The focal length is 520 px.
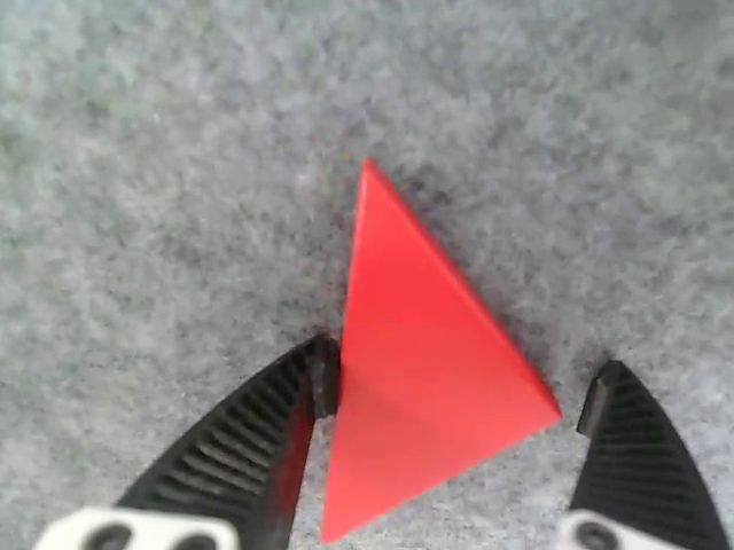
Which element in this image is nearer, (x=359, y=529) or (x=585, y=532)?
(x=585, y=532)

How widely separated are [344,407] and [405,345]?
0.022m

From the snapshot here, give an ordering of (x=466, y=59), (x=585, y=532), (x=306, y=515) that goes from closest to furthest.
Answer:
(x=585, y=532) → (x=466, y=59) → (x=306, y=515)

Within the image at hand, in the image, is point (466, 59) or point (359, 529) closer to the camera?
point (466, 59)

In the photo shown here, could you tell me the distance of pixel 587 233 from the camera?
0.344 ft

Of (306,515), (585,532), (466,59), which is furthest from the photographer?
(306,515)

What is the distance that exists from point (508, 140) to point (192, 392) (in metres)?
0.091

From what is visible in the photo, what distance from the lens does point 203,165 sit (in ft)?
0.338

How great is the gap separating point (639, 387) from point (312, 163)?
0.079m

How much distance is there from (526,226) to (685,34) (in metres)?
0.042

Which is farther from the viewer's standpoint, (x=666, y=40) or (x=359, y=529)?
(x=359, y=529)

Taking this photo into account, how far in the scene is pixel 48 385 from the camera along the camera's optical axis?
0.413 ft

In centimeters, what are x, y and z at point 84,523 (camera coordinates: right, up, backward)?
(-3.8, -3.5, -7.2)

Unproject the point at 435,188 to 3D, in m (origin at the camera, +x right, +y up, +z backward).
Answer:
(0.015, 0.016, -0.103)

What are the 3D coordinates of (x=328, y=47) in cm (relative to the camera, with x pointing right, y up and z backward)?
(-0.6, 3.9, -9.3)

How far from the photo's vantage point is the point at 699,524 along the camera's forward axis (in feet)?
0.251

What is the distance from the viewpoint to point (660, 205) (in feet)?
0.334

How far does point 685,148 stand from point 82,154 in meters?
0.115

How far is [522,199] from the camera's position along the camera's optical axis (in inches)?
4.05

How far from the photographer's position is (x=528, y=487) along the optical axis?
13.4cm

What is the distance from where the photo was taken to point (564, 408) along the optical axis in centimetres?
12.3

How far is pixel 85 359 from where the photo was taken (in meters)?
0.122
